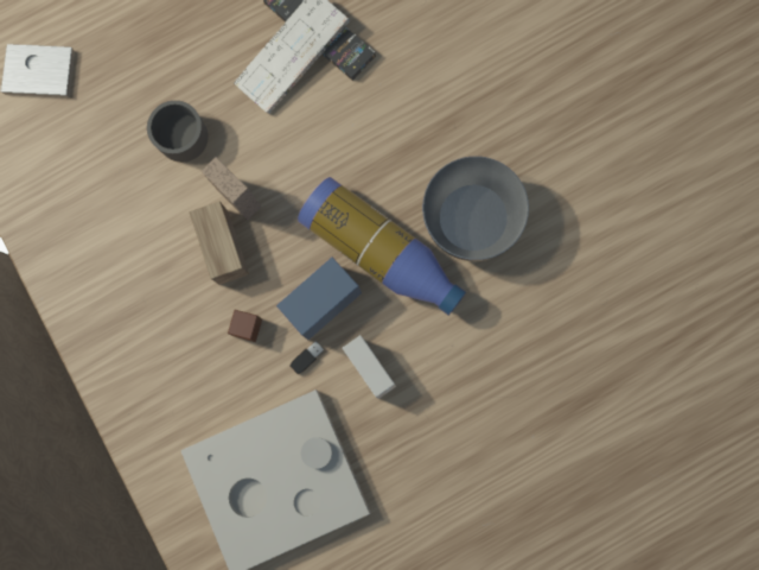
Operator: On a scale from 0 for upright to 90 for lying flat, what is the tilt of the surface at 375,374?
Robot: 90°.
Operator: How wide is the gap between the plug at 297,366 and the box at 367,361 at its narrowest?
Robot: 0.02 m.
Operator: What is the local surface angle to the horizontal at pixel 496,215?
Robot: 0°.
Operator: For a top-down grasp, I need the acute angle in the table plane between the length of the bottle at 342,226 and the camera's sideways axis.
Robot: 37°.
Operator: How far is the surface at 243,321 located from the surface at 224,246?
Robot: 0.08 m.
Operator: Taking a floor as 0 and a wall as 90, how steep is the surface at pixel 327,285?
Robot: 0°.
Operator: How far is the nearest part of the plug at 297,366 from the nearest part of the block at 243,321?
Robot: 0.04 m.
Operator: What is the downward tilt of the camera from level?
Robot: 81°.
